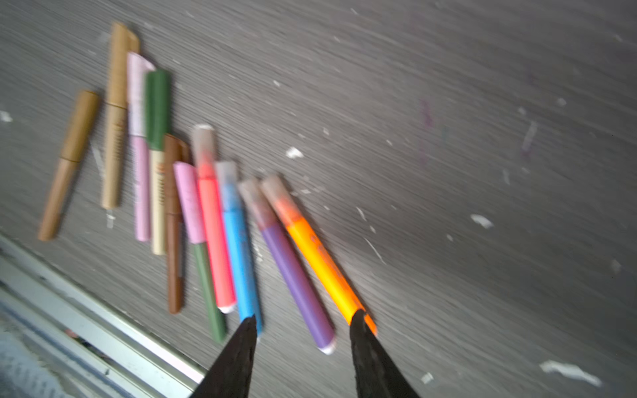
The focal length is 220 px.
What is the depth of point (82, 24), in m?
0.19
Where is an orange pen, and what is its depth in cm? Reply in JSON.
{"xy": [299, 230], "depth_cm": 16.0}
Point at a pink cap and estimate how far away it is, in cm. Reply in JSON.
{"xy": [184, 170], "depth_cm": 16.7}
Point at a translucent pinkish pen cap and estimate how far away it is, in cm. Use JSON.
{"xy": [273, 187], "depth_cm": 16.7}
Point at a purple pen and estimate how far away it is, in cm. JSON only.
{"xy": [295, 277], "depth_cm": 16.4}
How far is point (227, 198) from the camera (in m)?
0.17
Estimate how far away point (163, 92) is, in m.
0.17
